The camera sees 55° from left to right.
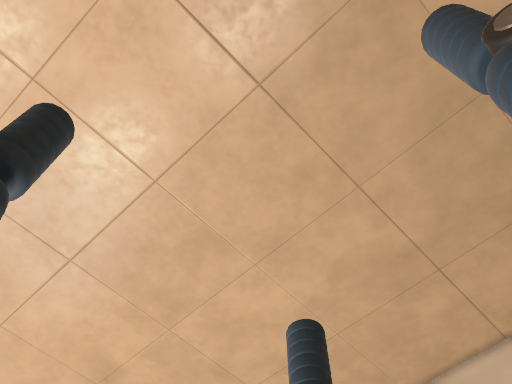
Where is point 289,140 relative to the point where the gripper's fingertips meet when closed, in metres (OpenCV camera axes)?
(0.096, -0.149, 1.279)

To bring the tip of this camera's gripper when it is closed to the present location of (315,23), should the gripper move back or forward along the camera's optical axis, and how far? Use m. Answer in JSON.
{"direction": "forward", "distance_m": 1.113}

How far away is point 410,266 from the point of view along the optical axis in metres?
1.673

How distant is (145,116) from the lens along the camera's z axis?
1414 millimetres

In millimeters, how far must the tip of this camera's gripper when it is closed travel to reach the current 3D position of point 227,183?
1357

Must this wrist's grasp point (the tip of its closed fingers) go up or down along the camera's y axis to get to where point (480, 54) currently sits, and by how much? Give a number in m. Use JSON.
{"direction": "up", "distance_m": 0.026}

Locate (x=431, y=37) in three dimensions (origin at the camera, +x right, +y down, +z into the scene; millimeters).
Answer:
(47, -42, 132)

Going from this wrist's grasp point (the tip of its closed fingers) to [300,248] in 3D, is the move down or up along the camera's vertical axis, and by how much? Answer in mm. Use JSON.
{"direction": "down", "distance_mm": 194}

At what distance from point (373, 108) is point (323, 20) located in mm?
289

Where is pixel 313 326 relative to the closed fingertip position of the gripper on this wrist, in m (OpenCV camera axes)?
(0.020, 0.057, 0.026)

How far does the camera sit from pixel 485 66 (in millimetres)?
109

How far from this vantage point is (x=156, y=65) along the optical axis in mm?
1340

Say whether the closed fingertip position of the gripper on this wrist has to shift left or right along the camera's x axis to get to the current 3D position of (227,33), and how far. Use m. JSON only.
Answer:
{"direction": "left", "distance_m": 0.079}

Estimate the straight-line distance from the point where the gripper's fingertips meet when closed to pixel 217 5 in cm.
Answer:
119.8

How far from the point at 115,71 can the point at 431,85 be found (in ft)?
2.883

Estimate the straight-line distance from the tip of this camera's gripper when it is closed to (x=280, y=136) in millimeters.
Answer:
1285

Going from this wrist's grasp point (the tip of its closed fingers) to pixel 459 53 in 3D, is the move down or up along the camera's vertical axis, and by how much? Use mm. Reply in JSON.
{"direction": "up", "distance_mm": 28}

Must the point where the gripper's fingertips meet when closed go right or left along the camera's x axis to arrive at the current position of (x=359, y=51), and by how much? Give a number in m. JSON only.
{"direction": "right", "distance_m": 0.276}

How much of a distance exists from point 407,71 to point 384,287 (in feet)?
2.526

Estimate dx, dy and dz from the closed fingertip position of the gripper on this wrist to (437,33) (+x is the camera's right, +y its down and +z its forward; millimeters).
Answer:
(45, -38, -39)
